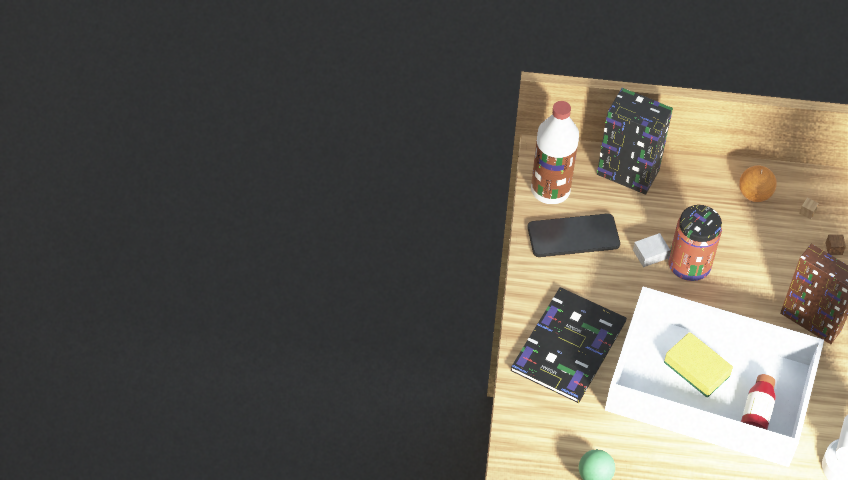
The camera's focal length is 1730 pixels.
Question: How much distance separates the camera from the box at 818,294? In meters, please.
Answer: 2.79

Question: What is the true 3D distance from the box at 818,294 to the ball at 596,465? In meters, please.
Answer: 0.47

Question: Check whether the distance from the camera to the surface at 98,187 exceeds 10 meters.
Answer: no

